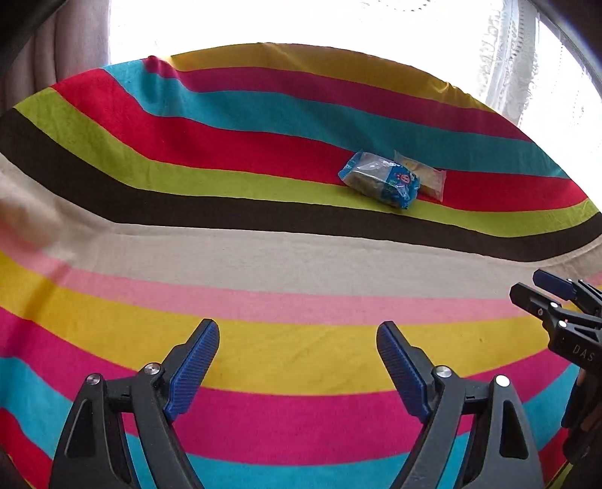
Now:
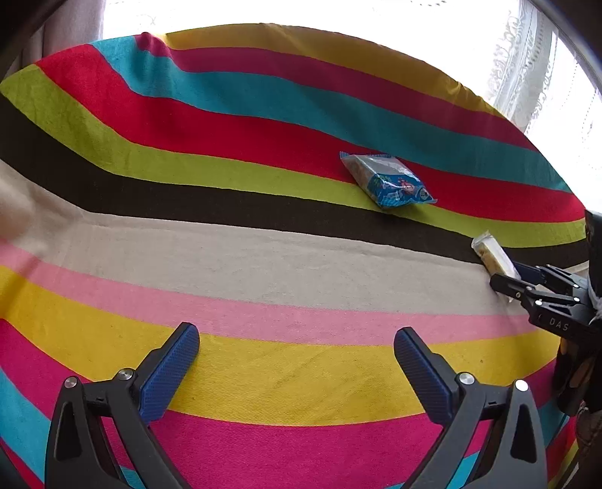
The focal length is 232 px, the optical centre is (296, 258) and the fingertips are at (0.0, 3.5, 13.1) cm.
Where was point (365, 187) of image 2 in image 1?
[365, 189]
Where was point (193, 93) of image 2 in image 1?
[203, 112]
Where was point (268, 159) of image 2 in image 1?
[276, 170]
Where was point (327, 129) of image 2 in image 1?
[328, 140]
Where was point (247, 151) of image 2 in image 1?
[257, 164]
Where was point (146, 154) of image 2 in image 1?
[164, 170]
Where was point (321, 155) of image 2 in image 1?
[324, 163]
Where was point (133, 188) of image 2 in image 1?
[155, 200]
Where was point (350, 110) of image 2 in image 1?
[348, 120]
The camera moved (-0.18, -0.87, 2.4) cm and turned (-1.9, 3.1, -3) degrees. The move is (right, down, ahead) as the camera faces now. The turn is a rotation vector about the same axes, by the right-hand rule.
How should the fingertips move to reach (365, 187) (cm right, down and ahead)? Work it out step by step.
In image 1: (365, 189)
Lens distortion: small
Corrected for the turn = (365, 189) rotated by (1.9, -3.1, 3) degrees = (356, 185)
Shift in x = 356 - 365 = -9 px, too small to triangulate
Estimated depth ~ 21.8 cm
Right of the camera ~ 6.8 cm
Down from the camera ~ -7.2 cm
From the fingertips = (right, down, depth) - fingertips = (6.8, -7.2, 21.8) - (0.0, 3.5, 13.1) = (6.8, -10.7, 8.7) cm
Between the fingers? no
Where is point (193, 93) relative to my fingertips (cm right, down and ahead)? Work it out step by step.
In image 1: (203, 112)
Lens distortion: too large to triangulate
Estimated depth ~ 20.1 cm
Right of the camera ~ -12.1 cm
Down from the camera ~ -19.3 cm
From the fingertips = (right, down, depth) - fingertips = (-12.1, -19.3, 20.1) - (0.0, 3.5, 13.1) = (-12.1, -22.8, 7.0) cm
Between the fingers? no
